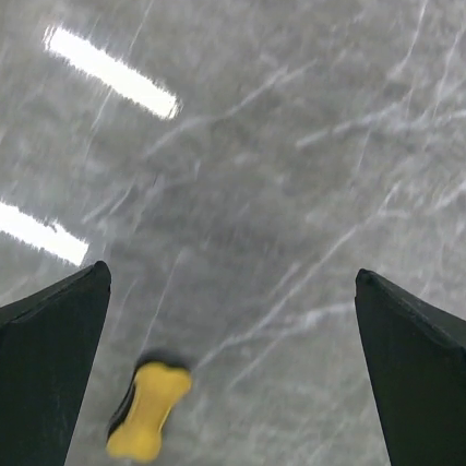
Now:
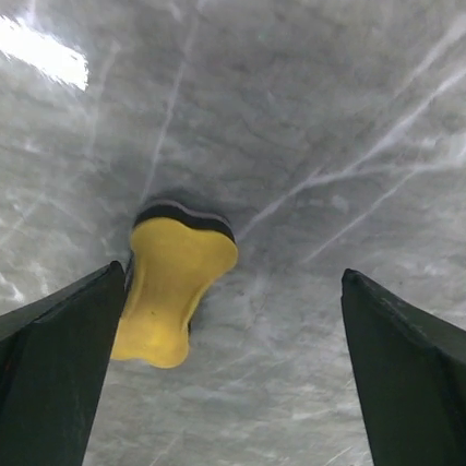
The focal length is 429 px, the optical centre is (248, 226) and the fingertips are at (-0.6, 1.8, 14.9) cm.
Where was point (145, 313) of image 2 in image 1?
[136, 423]
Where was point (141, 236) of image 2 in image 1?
[140, 375]
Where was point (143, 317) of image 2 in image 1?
[134, 425]
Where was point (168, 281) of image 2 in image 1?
[151, 402]
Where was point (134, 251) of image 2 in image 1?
[135, 383]
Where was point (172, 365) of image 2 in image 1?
[150, 458]
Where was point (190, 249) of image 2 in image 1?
[166, 382]
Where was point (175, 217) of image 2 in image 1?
[160, 362]
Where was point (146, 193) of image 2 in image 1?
[143, 349]
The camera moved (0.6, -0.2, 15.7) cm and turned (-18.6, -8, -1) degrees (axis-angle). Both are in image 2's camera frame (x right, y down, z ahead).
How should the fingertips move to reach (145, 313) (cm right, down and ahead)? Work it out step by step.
Same point in image 1: (136, 423)
Lens distortion: small
Corrected for the turn = (136, 423) rotated by (18.6, 8, 1) degrees = (203, 267)
Parallax in x = 203 - 145 = 58 px
Pixels from centre = 203 - 248 = -45 px
Depth = (focal length × move right - pixels from centre × move ahead) / parallax = (429 × 0.6 - (-45) × 15.7) / 58 = (257.4 - (-706.5)) / 58 = 963.9 / 58 = 16.6 cm
Right of the camera = (x - centre x) × depth / focal length = (145 - 248) × 16.6 / 429 = -4.0 cm
Down from the camera = (y - centre y) × depth / focal length = (313 - 226) × 16.6 / 429 = 3.4 cm
Offset = (right, down, depth) - fingertips = (-4.0, 3.4, 16.6) - (-0.6, 1.8, 14.9) = (-3.4, 1.6, 1.7) cm
Between the fingers? no
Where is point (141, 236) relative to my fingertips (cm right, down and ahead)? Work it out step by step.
Same point in image 1: (140, 375)
Lens distortion: small
Corrected for the turn = (140, 375) rotated by (18.6, 8, 1) degrees = (205, 227)
Parallax in x = 205 - 141 = 64 px
Pixels from centre = 205 - 248 = -43 px
Depth = (focal length × move right - pixels from centre × move ahead) / parallax = (429 × 0.6 - (-43) × 15.7) / 64 = (257.4 - (-675.1)) / 64 = 932.5 / 64 = 14.6 cm
Right of the camera = (x - centre x) × depth / focal length = (141 - 248) × 14.6 / 429 = -3.6 cm
Down from the camera = (y - centre y) × depth / focal length = (236 - 226) × 14.6 / 429 = 0.3 cm
Offset = (right, down, depth) - fingertips = (-3.6, 0.3, 14.6) - (-0.6, 1.8, 14.9) = (-3.0, -1.5, -0.3) cm
Between the fingers? maybe
